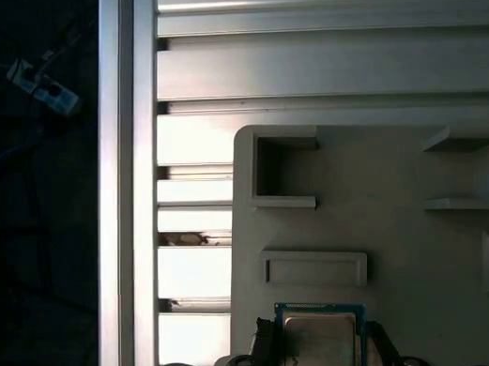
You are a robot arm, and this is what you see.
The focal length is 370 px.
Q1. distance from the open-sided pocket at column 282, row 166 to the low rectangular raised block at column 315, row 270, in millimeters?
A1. about 61 mm

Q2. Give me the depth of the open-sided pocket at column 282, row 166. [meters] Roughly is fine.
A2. about 0.21 m

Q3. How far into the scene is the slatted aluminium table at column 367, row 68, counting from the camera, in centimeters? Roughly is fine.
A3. about 22 cm

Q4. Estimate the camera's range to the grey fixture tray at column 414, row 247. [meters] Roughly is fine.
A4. about 0.21 m

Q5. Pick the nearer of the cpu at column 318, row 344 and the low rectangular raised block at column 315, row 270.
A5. the cpu

